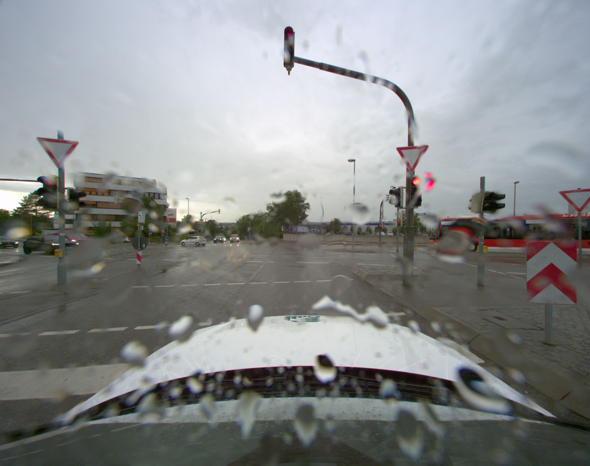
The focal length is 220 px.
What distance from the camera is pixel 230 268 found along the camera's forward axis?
33.2 ft

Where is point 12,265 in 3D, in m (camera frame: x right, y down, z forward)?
(-16.02, 1.87, 12.33)

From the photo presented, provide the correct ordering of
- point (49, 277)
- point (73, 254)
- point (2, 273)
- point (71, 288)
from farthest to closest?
1. point (73, 254)
2. point (2, 273)
3. point (49, 277)
4. point (71, 288)

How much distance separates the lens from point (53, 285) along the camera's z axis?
21.5 feet

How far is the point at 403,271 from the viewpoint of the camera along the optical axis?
20.9 ft

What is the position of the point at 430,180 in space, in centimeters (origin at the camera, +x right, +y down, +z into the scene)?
(364, -140, 613)

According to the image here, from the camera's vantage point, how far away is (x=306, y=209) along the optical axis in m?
52.2

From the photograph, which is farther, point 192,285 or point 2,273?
point 2,273

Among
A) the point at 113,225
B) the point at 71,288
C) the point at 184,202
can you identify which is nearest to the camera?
the point at 71,288

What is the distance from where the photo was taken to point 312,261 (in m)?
12.1

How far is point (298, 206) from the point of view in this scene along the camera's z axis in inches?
1941

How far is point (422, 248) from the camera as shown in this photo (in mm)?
23217

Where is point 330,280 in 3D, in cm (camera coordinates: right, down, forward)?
(103, 156, 718)

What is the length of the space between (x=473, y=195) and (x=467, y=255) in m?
5.12

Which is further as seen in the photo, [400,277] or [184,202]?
[184,202]

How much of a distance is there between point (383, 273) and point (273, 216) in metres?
52.2

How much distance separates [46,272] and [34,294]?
6287 millimetres

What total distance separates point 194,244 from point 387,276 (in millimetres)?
32144

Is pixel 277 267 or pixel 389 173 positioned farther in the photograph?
pixel 277 267

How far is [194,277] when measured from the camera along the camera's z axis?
26.5 feet

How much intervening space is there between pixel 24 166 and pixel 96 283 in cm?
338

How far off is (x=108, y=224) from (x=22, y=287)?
57.4 metres

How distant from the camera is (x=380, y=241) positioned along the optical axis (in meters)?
31.2
